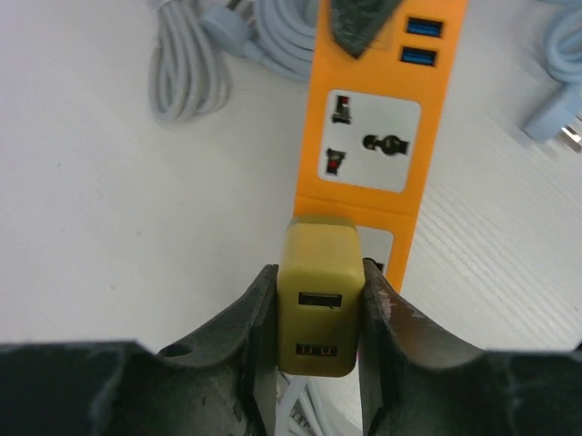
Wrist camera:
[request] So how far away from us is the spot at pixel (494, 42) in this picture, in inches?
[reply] Around 10.8 inches
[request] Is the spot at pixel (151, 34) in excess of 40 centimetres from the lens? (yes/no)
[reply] No
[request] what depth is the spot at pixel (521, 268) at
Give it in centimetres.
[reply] Around 26.0 centimetres
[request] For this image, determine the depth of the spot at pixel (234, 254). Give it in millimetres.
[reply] Around 288 millimetres
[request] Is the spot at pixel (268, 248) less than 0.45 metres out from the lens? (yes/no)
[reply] Yes
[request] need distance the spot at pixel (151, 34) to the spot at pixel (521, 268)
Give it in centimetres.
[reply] Around 32.4 centimetres
